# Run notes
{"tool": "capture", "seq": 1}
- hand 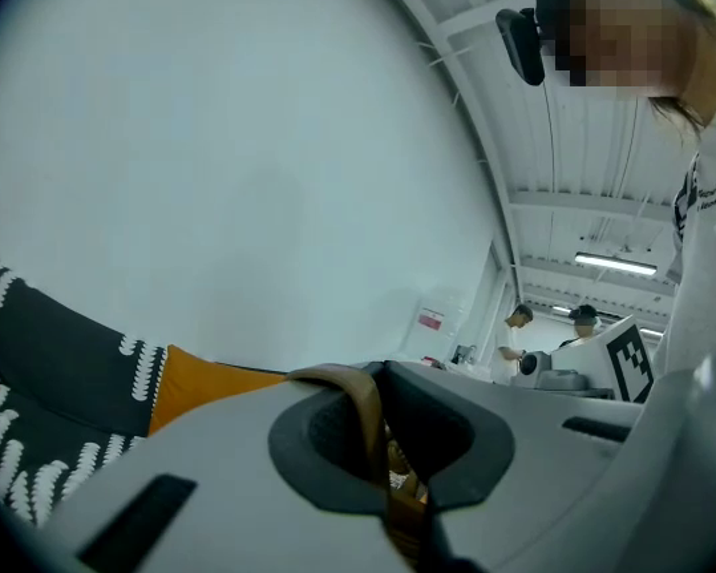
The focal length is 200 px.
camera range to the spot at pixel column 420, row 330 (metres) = 1.25
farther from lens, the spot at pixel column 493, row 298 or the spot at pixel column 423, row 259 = spot at pixel column 493, row 298
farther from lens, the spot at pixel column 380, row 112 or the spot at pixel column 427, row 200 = spot at pixel column 427, row 200
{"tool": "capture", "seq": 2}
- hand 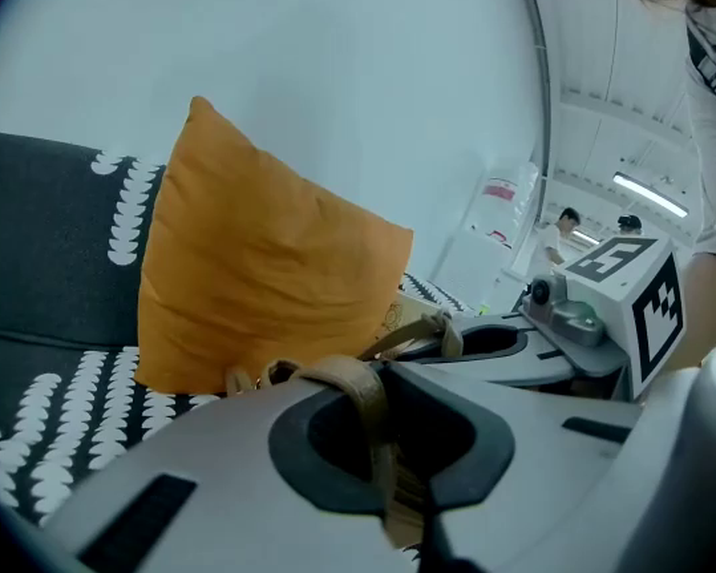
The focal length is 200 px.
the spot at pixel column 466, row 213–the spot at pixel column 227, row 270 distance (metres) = 1.26
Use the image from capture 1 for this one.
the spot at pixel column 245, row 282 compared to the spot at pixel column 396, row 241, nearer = spot at pixel column 245, row 282
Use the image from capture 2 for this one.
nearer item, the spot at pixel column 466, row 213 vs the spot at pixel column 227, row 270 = spot at pixel column 227, row 270
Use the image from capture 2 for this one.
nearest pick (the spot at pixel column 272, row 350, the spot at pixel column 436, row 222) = spot at pixel column 272, row 350
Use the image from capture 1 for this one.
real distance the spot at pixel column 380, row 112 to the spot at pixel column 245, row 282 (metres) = 1.05
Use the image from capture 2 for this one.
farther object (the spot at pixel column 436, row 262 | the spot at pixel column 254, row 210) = spot at pixel column 436, row 262
